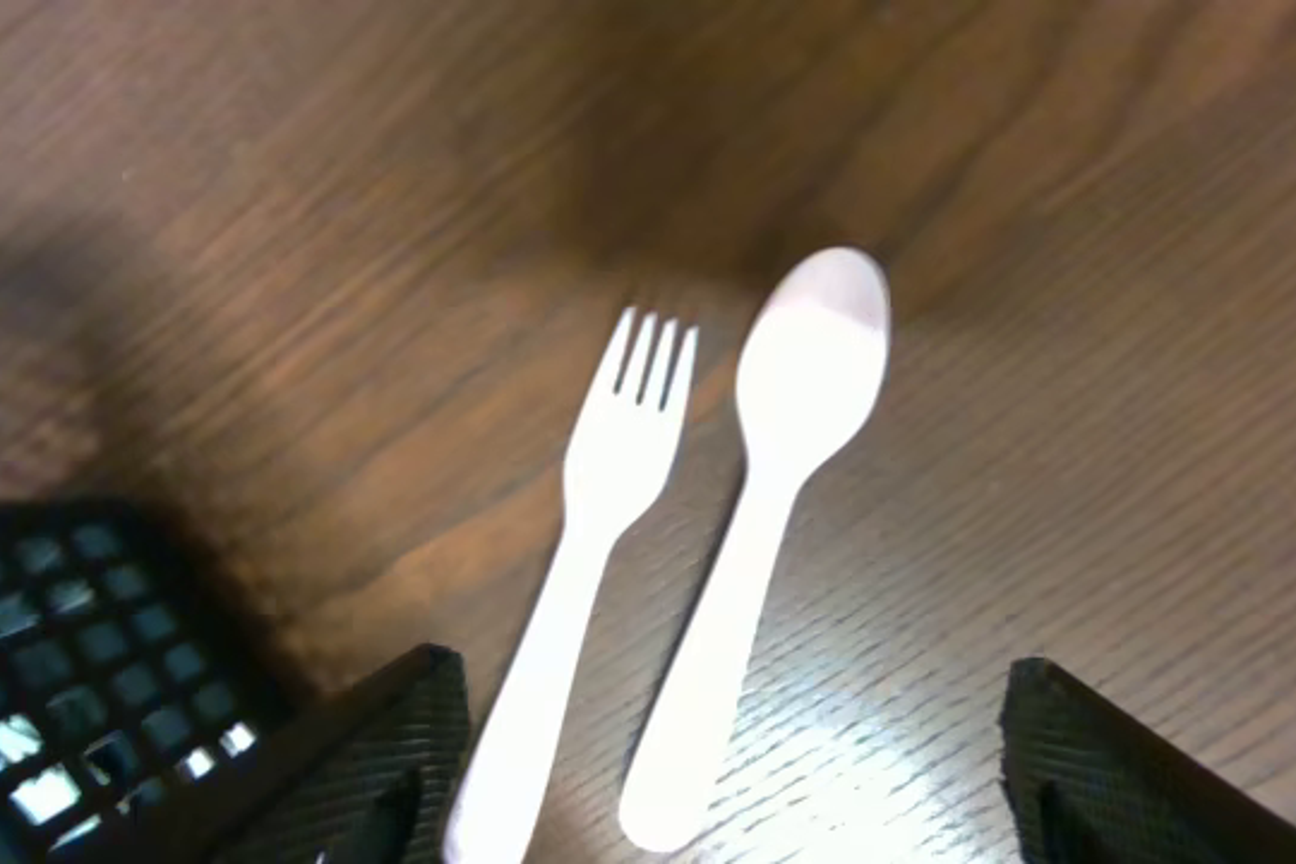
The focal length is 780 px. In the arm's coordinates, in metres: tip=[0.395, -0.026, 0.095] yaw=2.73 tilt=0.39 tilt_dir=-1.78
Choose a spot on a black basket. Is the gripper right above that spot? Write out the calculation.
Black basket: pixel (126, 697)
Where the gripper would land: (766, 548)
Error right in the image: about -0.137 m
Error up in the image: about -0.028 m
Image right, in the arm's axes = (cos(yaw), sin(yaw)) = (cos(2.73), sin(2.73)) = (-0.916, 0.400)
Image up, in the arm's axes = (-sin(yaw), cos(yaw)) = (-0.400, -0.916)
Move = error right * image right + error up * image up = -0.137 * (-0.916, 0.400) + (-0.028) * (-0.400, -0.916) = (0.137, -0.029) m
New position = tip + move = (0.395, -0.026) + (0.137, -0.029) = (0.532, -0.055) m
Length of the move = sqrt(0.137^2 + (-0.029)^2) = 0.140 m
Lined up (within 0.02 m)? 0.140 >= 0.02, so no
